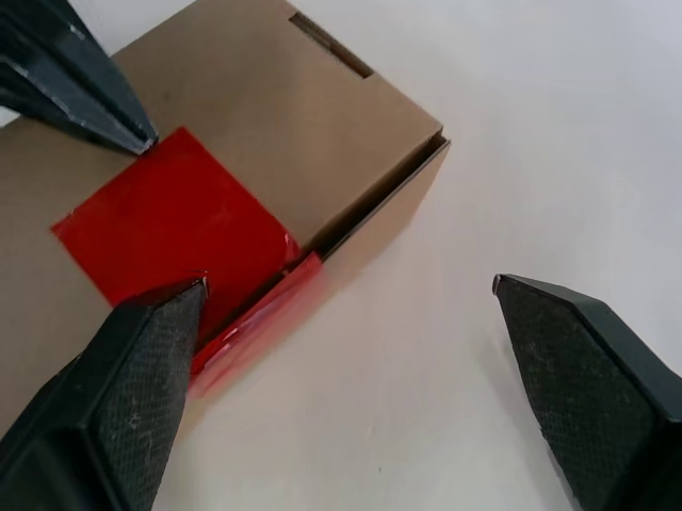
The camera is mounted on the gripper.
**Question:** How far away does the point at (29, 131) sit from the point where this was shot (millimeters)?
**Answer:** About 119mm from the camera.

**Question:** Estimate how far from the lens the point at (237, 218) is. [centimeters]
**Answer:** About 11.2cm from the camera.

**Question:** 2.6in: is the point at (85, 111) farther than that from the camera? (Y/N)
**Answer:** Y

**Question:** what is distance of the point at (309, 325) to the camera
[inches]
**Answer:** About 6.1in.

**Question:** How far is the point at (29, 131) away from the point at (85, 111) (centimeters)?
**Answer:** 3.2cm

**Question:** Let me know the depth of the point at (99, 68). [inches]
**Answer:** I'd estimate 4.0in.

